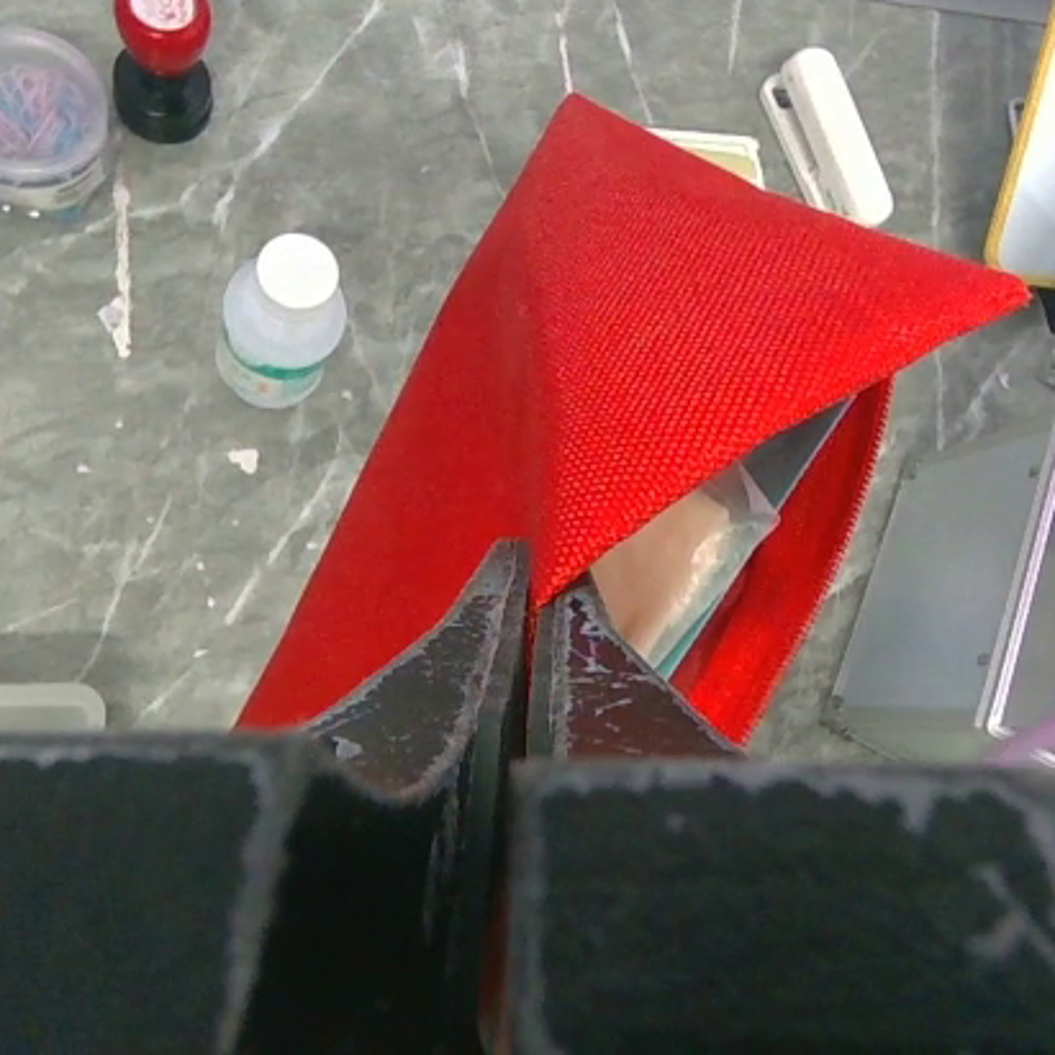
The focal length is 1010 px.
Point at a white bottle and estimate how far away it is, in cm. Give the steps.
Position in the image: (281, 319)
Endpoints: (224, 291), (336, 348)
Span in the image = sqrt((336 - 224)^2 + (348 - 291)^2) = 126 px
Actual span: about 4.6 cm
Distance from the camera = focal length * actual span / span in the image = 1010 * 4.6 / 126 = 36.9 cm
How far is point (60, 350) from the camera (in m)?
0.41
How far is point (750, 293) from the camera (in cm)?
14.7
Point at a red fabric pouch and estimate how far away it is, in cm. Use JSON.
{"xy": [640, 363], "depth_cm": 14.1}
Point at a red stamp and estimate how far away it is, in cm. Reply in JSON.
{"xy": [160, 47], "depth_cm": 38.9}
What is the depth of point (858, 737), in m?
0.50
